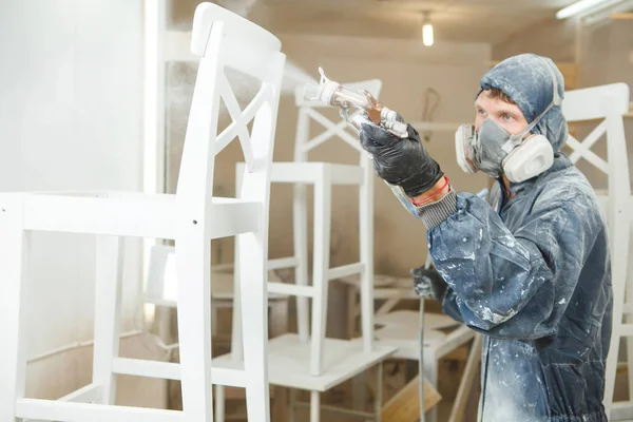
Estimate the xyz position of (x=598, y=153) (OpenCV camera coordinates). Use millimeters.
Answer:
(1078, -220, 2582)

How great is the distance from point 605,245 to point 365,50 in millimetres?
1681

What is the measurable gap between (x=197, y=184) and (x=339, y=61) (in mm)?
1746

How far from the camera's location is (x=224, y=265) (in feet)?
8.77

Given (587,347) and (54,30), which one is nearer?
(587,347)

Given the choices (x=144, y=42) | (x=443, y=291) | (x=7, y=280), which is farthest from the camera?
(x=144, y=42)

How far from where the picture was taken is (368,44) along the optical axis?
9.27 feet

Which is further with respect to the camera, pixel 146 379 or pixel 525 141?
pixel 146 379

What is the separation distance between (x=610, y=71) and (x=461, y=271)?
1.83 m

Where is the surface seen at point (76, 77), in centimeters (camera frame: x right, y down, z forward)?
(-77, -43, 218)

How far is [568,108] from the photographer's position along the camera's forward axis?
216 centimetres

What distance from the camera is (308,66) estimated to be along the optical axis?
109 inches

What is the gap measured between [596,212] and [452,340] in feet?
4.47

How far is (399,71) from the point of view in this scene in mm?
2824

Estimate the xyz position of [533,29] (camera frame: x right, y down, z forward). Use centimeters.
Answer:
(89, -74, 276)

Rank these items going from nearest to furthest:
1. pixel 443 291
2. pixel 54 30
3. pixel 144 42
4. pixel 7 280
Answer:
pixel 7 280 → pixel 443 291 → pixel 54 30 → pixel 144 42

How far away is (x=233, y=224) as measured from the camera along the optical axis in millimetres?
1318

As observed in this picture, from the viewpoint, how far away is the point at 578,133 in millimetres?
2557

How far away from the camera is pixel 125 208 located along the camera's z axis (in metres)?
1.19

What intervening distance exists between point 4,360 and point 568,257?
105 cm

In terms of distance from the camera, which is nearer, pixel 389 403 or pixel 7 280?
pixel 7 280

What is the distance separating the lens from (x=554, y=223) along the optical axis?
123cm

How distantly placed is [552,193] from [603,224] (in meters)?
0.14
